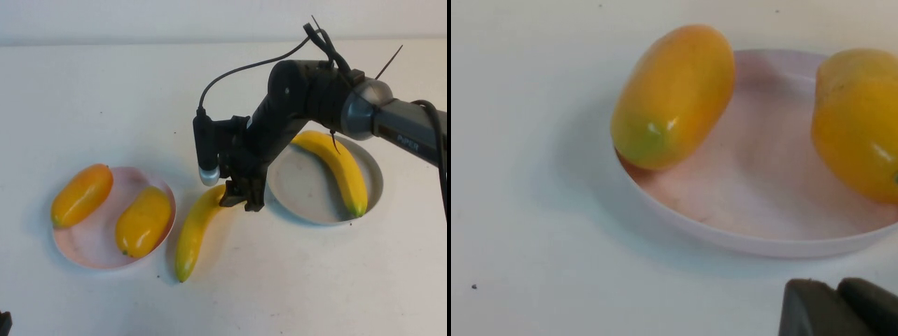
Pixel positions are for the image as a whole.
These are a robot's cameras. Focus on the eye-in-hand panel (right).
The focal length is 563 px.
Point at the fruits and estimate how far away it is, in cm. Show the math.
Location: (676, 96)
Endpoints: (634, 71), (714, 123)
Size in pixels = sqrt((714 - 634)**2 + (123 - 71)**2) = 95 px
Real size ~ 5.3 cm
Distance from the camera = focal length * real size / size in pixels = 563 * 5.3 / 95 = 31.4 cm
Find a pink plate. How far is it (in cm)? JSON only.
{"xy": [755, 212], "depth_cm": 29.5}
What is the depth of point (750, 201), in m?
0.302
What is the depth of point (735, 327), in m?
0.247
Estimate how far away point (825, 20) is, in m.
0.441
